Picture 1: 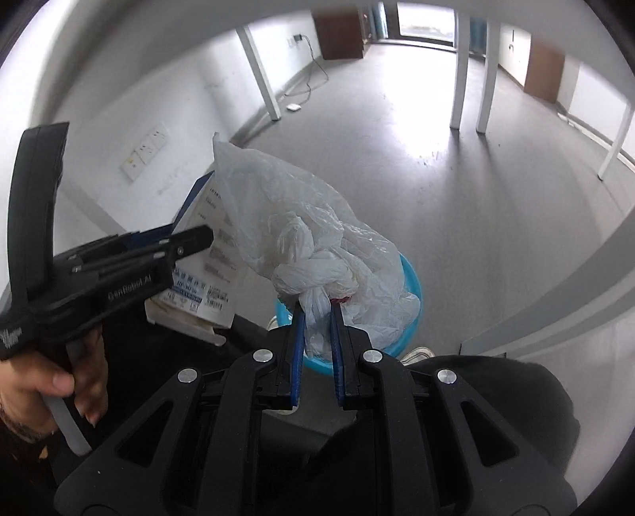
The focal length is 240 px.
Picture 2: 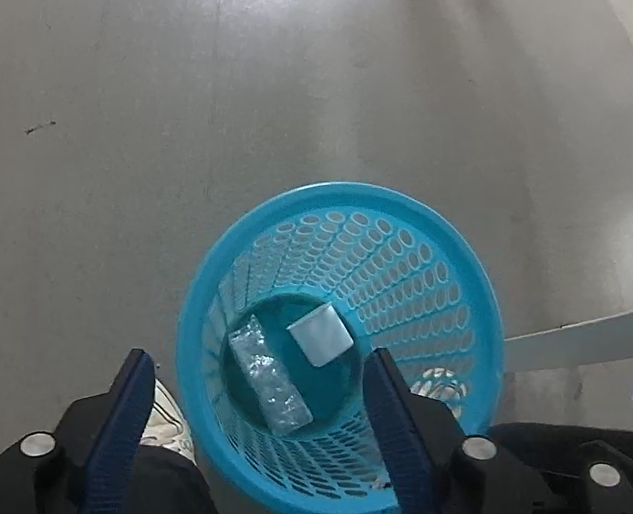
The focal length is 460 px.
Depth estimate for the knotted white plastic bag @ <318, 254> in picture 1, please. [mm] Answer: Roughly 129 mm.
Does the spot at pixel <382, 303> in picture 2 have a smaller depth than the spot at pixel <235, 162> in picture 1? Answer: Nope.
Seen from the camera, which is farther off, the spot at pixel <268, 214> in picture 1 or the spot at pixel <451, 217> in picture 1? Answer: The spot at pixel <451, 217> in picture 1.
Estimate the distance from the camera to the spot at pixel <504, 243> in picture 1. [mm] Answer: Roughly 628 mm.
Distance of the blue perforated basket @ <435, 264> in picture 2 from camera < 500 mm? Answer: Yep.
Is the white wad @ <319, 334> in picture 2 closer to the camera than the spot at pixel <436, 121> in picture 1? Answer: Yep.
